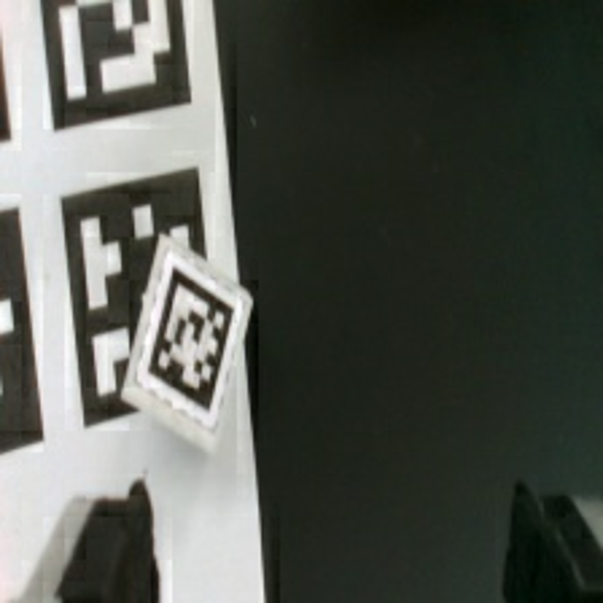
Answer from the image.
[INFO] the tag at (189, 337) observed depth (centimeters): 13.1
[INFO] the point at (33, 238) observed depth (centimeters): 15.1
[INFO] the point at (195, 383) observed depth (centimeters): 13.2
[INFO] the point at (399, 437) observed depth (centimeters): 17.6
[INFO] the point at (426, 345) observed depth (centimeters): 17.7
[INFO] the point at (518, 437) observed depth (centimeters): 18.5
